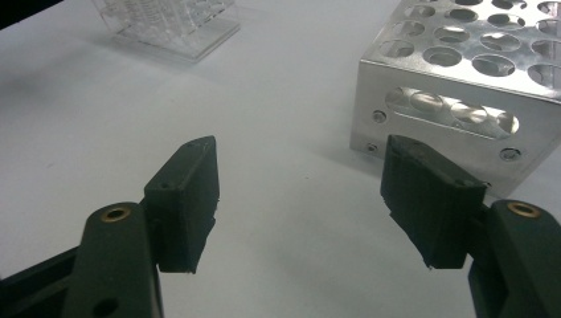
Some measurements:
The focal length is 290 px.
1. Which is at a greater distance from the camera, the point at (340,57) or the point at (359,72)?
the point at (340,57)
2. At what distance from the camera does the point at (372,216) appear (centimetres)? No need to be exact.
~18 cm
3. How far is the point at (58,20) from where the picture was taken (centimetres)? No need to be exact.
~43 cm
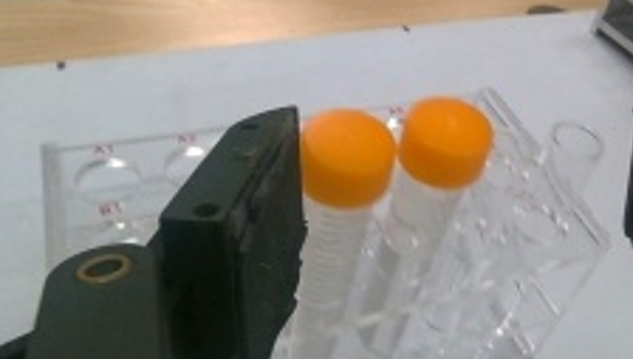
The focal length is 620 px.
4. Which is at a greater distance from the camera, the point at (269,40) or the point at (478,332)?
the point at (269,40)
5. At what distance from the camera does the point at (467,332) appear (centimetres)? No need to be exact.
~21 cm
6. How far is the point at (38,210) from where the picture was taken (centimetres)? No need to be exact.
~27 cm
